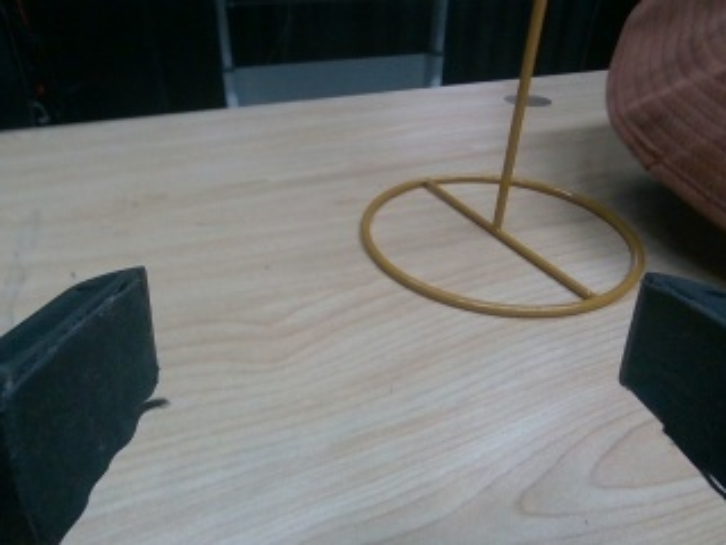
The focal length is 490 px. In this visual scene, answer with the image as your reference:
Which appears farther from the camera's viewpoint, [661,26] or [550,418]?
[661,26]

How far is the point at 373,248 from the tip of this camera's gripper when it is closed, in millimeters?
167

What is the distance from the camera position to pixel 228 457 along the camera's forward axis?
16.9 cm

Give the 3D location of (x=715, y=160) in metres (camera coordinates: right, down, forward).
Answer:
(0.184, -0.059, 0.263)

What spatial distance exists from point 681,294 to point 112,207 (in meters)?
0.33

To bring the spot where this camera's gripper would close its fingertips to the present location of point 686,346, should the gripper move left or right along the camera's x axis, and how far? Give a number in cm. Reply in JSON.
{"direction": "right", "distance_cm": 4.8}

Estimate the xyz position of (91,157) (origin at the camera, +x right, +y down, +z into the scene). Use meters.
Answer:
(-0.228, -0.097, 0.404)

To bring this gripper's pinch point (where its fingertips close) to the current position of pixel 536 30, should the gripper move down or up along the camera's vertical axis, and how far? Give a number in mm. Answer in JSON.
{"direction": "up", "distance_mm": 125}

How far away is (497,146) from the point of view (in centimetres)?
42.9

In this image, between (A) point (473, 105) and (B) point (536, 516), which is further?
(A) point (473, 105)

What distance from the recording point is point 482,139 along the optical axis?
444mm

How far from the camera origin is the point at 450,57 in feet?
7.72

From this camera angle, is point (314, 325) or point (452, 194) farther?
point (452, 194)

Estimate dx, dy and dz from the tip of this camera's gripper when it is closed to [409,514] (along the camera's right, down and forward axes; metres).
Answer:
(0.010, 0.068, 0.040)

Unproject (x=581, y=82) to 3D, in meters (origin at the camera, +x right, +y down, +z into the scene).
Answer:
(0.269, -0.234, 0.616)

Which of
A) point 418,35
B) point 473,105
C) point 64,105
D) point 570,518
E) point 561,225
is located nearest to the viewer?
point 570,518

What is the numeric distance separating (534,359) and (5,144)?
479mm

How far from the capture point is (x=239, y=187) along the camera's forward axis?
35.5 cm

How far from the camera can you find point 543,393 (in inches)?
7.73

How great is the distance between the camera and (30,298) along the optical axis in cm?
24.2

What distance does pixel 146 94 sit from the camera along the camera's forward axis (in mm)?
1542

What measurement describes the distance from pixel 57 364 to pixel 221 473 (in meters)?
0.12

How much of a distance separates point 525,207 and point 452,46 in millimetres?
2262

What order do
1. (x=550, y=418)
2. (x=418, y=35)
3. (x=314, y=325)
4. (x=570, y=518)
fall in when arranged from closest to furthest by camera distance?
(x=570, y=518)
(x=550, y=418)
(x=314, y=325)
(x=418, y=35)

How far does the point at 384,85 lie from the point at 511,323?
1829 millimetres

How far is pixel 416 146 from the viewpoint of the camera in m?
0.43

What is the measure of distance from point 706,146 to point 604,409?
0.17m
